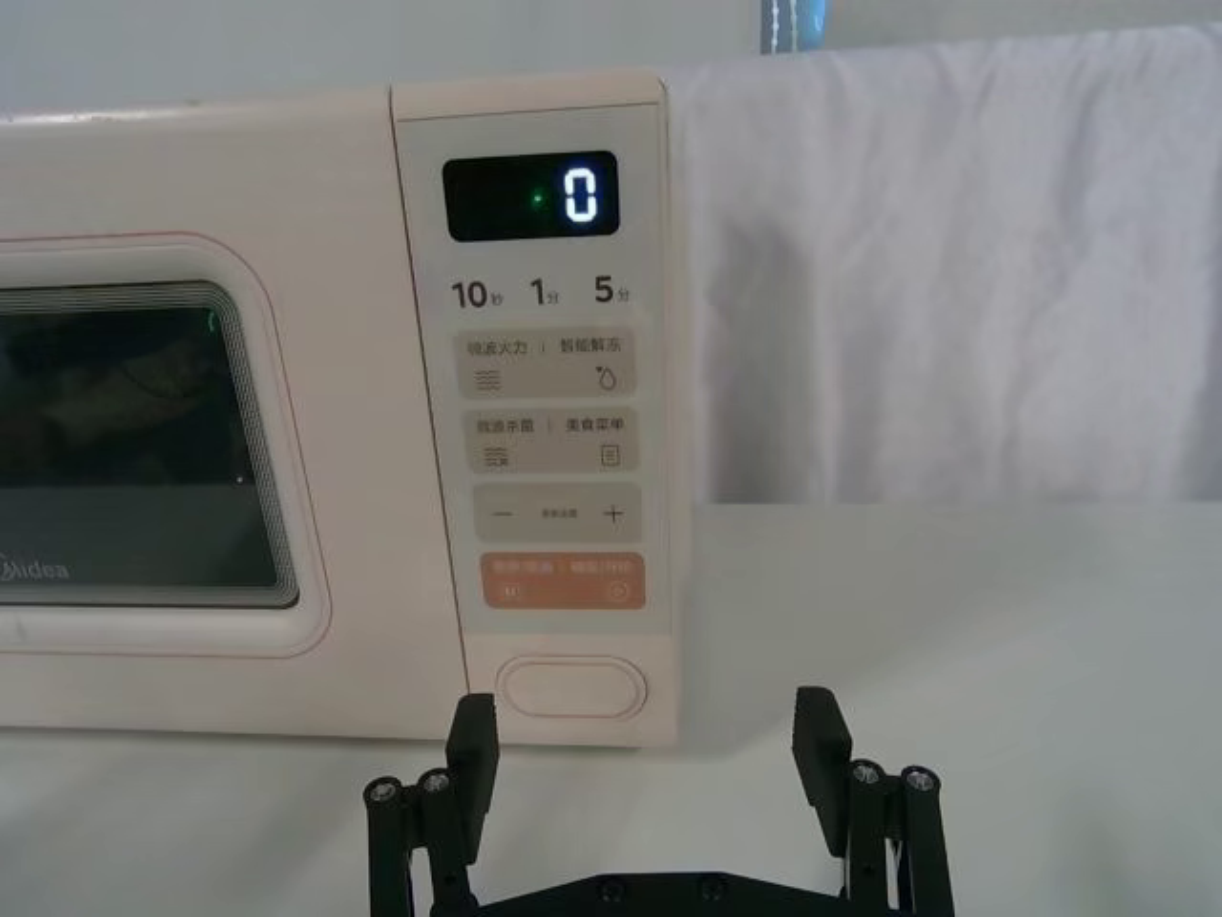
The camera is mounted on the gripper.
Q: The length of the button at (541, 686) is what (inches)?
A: 2.2 inches.
